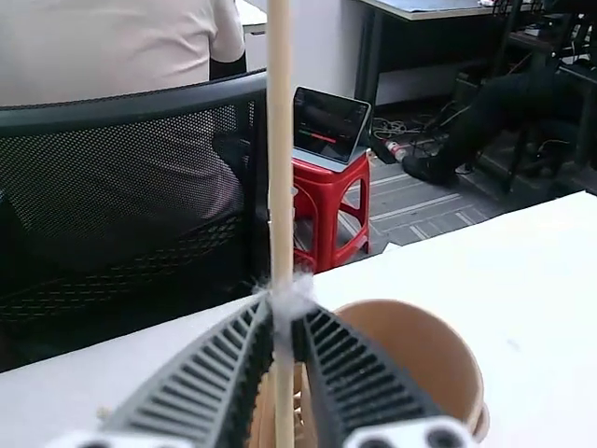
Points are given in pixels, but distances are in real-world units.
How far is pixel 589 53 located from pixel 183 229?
1576 mm

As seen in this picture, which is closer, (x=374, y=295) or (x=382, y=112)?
(x=374, y=295)

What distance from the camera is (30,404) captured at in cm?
37.9

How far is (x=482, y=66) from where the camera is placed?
6.895ft

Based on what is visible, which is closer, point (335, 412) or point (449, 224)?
point (335, 412)

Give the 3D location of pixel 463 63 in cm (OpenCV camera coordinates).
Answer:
(89.0, -80.1, 218.1)

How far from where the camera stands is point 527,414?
37.2cm

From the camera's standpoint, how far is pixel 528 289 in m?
0.49

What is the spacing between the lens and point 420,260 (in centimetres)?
52.4

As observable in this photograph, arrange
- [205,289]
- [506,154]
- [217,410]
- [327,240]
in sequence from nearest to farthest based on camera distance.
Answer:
[217,410]
[205,289]
[327,240]
[506,154]

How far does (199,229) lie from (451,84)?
2.03 meters

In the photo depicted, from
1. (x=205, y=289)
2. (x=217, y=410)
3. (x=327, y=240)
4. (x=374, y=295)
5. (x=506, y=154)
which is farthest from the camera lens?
(x=506, y=154)

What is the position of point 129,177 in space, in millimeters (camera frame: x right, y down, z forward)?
(-204, -53, 541)

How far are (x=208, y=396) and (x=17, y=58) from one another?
1.870 feet

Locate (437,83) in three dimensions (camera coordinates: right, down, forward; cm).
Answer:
(77.2, -71.1, 222.6)

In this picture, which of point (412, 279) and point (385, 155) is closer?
point (412, 279)

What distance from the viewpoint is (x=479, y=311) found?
464mm

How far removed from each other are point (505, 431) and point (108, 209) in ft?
1.65

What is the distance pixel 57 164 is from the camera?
0.49 metres

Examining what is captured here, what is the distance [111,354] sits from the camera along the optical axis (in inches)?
16.64

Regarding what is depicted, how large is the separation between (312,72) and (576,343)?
1.81 m

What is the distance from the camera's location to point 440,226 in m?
1.57

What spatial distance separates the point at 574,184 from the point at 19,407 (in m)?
2.02
